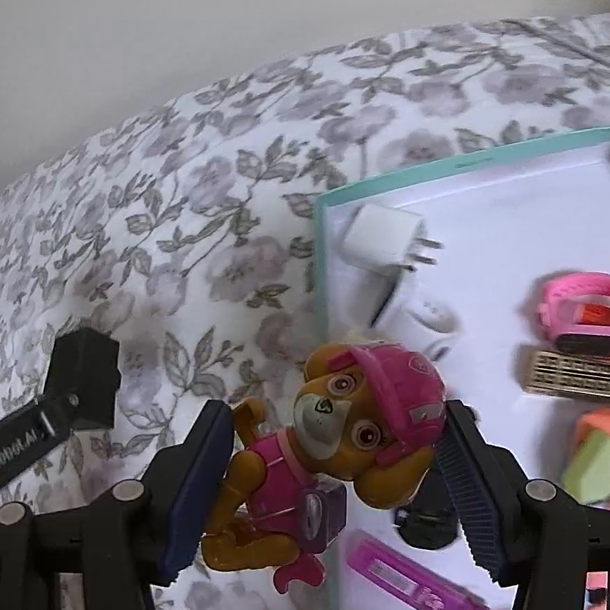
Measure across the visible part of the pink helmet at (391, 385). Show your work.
Actual span ≈ 2.8 cm
Edge pixels: (371, 345), (422, 446)
Apparent span = √((422 − 371)² + (446 − 345)²) = 113 px
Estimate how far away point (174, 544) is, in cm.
6.4
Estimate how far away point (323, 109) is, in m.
0.388
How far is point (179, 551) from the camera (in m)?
0.065
